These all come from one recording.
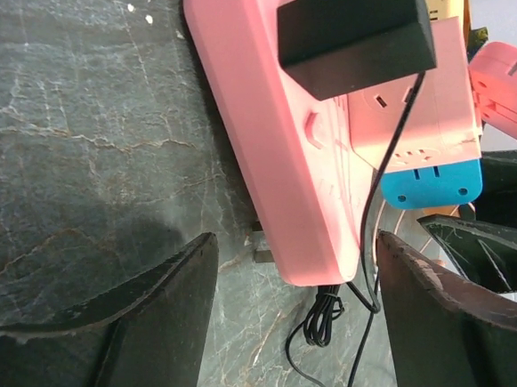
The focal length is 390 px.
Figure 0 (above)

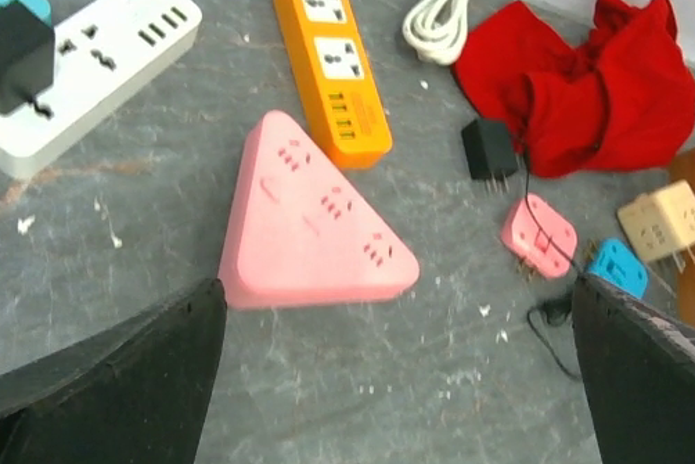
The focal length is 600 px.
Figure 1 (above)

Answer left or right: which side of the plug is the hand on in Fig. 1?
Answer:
right
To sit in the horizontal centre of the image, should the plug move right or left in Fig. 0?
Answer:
left
